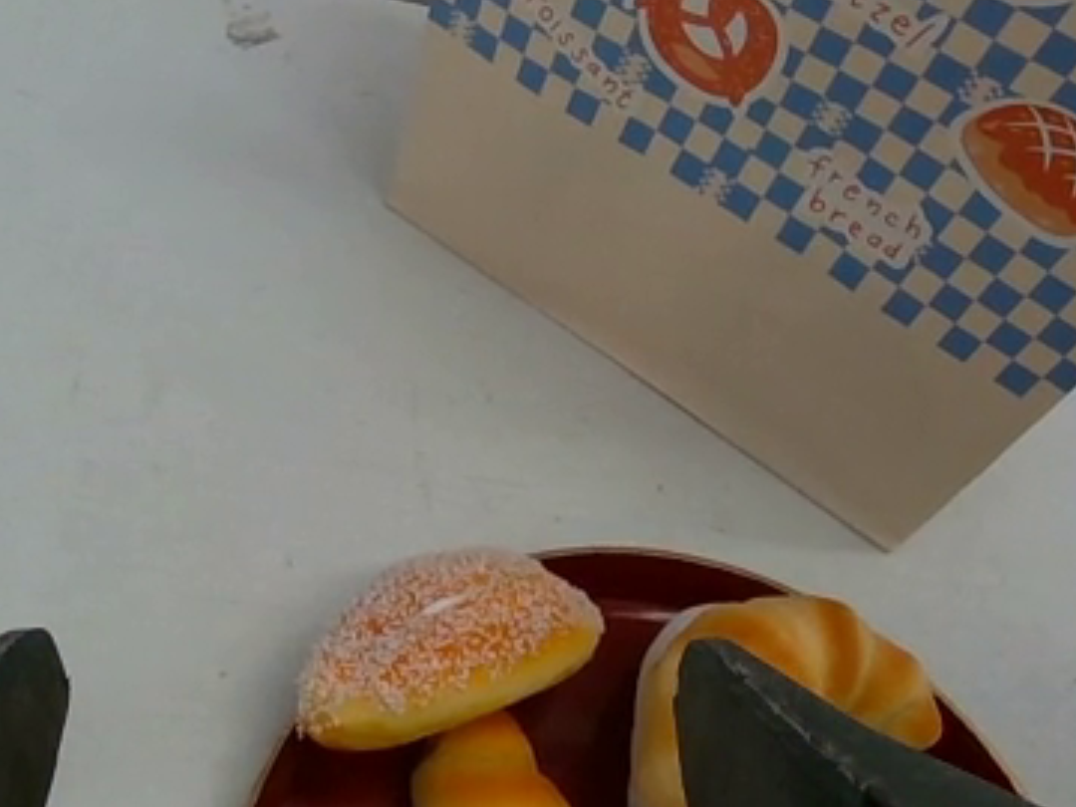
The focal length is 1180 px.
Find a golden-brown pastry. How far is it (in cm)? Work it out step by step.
Location: (464, 632)
Endpoints: (300, 693), (577, 589)
Apparent size = √((577 − 300)² + (693 − 589)²) = 296 px
True size ≈ 9.7 cm
Distance from the camera = focal length × true size ÷ apparent size = 1180 × 9.7 ÷ 296 = 38.7 cm
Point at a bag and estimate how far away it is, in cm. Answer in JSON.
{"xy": [850, 109], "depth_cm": 38.7}
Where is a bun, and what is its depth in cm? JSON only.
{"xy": [817, 641], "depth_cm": 37.0}
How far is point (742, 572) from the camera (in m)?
0.45
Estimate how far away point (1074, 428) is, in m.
0.57
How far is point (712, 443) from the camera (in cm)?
51.7
